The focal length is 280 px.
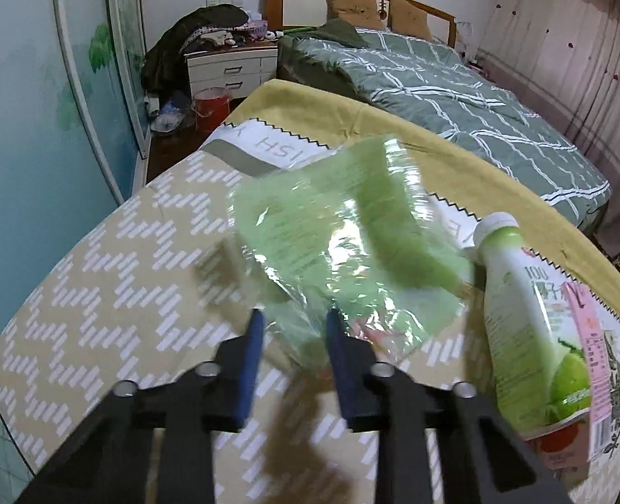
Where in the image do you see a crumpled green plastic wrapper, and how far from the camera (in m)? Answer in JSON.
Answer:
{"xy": [341, 235], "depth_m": 0.149}

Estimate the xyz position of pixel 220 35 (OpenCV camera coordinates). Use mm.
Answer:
(-513, -1297, 1214)

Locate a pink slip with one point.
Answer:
(588, 334)

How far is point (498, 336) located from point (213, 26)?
6.158ft

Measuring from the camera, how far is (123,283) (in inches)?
5.59

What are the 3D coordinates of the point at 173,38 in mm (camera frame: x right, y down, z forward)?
(-818, -1320, 1166)

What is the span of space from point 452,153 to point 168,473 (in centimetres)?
30.0

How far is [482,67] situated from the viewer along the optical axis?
2.180 meters

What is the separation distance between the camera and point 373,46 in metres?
1.409

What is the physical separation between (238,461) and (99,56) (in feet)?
4.255

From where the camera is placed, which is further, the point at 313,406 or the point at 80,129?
the point at 80,129

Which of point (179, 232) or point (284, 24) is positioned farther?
point (284, 24)

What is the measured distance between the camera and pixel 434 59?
1.571 meters

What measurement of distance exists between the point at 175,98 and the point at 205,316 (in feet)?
6.070

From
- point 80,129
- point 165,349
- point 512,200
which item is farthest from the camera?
point 80,129

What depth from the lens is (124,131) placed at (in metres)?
1.039

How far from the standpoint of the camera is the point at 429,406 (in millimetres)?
66

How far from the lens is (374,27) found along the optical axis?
150.4cm

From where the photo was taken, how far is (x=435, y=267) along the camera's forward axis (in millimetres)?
142
